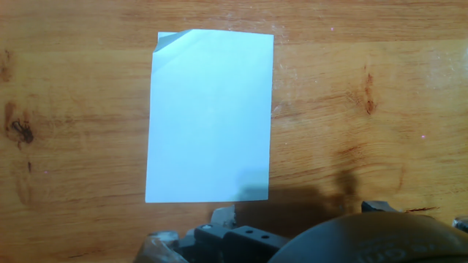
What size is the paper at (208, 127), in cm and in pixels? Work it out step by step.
Actual size ~ 21.8 cm
Edges: (206, 201), (212, 30)
Size in pixels = sqrt((212 - 206)**2 + (201 - 30)**2) = 171 px
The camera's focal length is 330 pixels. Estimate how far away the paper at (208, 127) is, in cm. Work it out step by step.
Depth = focal length * actual size / size in pixels = 330 * 21.8 / 171 = 42.1 cm
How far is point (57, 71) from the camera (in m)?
0.424
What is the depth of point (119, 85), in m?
0.425
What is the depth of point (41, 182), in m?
0.427
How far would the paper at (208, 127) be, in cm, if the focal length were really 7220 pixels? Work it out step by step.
Depth = focal length * actual size / size in pixels = 7220 * 21.8 / 171 = 920.4 cm
